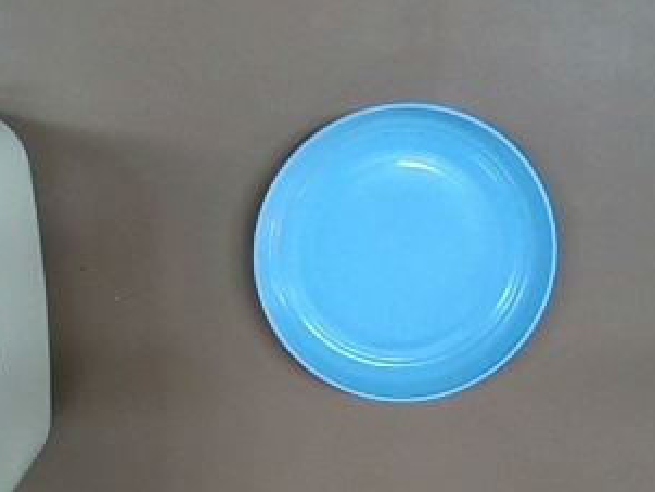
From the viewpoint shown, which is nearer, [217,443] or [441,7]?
[441,7]

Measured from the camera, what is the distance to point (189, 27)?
54.0cm

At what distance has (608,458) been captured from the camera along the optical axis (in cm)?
61.0

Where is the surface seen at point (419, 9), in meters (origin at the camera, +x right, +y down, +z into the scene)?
(0.060, -0.155, 0.548)

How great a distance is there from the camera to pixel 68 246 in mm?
557

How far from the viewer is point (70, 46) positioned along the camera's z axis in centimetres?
53.6

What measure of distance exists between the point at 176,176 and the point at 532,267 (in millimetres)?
244

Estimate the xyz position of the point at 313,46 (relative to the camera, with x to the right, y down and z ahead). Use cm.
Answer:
(-1.0, -13.1, 54.7)

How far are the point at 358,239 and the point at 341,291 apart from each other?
0.122 feet

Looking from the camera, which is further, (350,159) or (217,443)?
(217,443)

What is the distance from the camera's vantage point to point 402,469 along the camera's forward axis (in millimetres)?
601

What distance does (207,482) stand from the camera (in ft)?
1.94

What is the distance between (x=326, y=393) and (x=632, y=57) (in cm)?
30.7

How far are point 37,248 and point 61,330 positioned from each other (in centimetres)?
6.7

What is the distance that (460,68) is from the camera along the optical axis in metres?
0.56

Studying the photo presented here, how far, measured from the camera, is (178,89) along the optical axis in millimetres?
546

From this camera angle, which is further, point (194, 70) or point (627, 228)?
point (627, 228)

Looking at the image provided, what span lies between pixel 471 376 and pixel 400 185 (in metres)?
0.14

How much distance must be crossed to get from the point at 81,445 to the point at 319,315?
191mm

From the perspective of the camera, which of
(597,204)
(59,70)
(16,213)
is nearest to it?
(16,213)

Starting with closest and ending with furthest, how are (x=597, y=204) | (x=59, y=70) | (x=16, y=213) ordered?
(x=16, y=213), (x=59, y=70), (x=597, y=204)

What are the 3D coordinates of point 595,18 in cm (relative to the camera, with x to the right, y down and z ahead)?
(17.7, -15.1, 55.7)

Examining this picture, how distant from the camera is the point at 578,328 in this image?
0.59 meters
